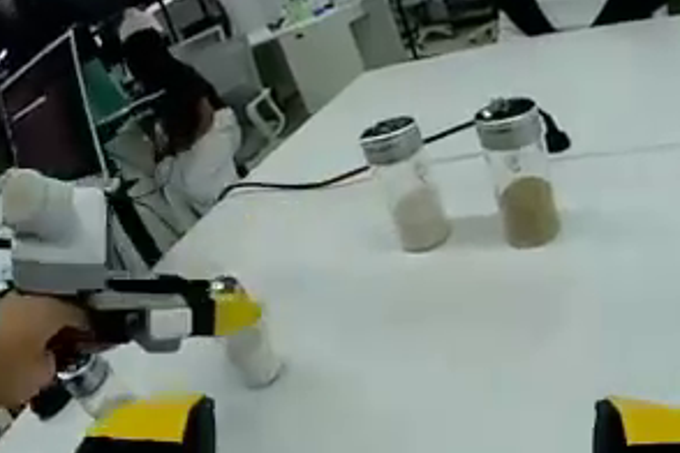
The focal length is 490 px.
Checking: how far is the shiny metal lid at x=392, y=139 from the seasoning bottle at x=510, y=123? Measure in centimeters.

10.6

